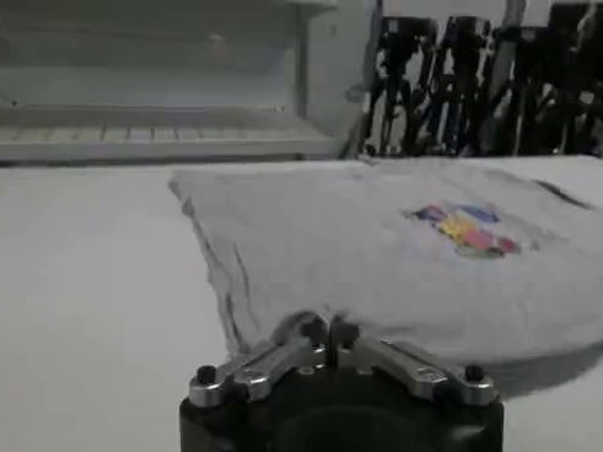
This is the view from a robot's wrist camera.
Q: What's the distance from my viewpoint to the surface at (9, 112)?
A: Maybe 1090 millimeters.
Q: How far apart are the surface at (501, 32) and the surface at (420, 25) in real space, point to point?
A: Straight line: 568 millimeters.
Q: Give me the depth of the surface at (596, 328).
A: 320 millimeters or so.
